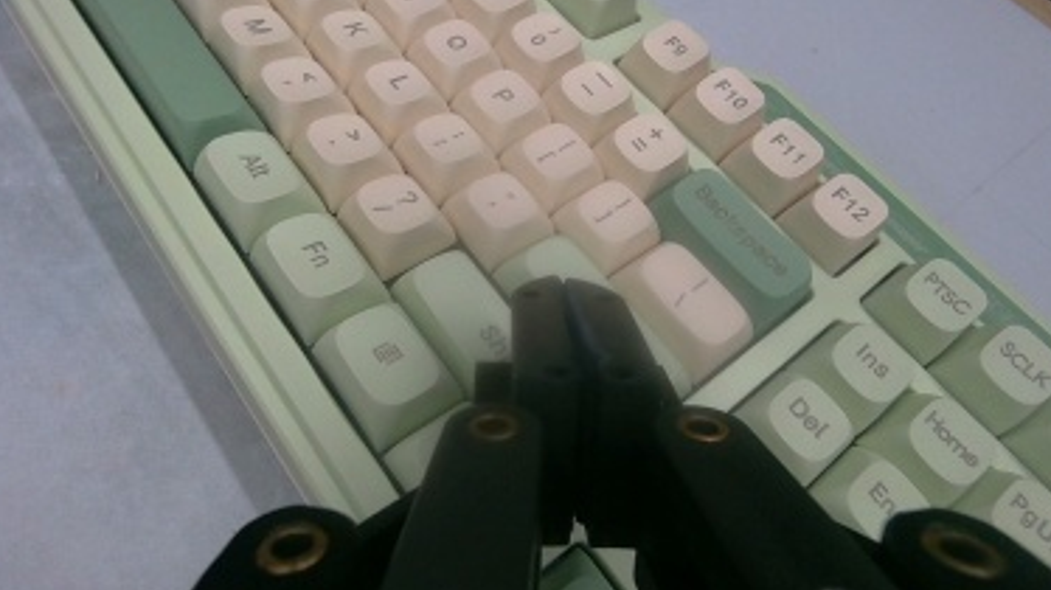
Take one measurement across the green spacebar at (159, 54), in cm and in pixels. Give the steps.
Actual size ~ 1.7 cm
Endpoints: (126, 77), (194, 31)
Size in pixels = sqrt((194 - 126)**2 + (77 - 31)**2) = 82 px
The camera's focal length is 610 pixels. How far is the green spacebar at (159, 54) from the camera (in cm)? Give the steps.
Depth = focal length * actual size / size in pixels = 610 * 1.7 / 82 = 12.6 cm
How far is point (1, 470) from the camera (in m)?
0.107
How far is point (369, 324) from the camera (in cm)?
10.6
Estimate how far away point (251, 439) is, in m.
0.119
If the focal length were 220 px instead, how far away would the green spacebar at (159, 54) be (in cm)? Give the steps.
Depth = focal length * actual size / size in pixels = 220 * 1.7 / 82 = 4.6 cm
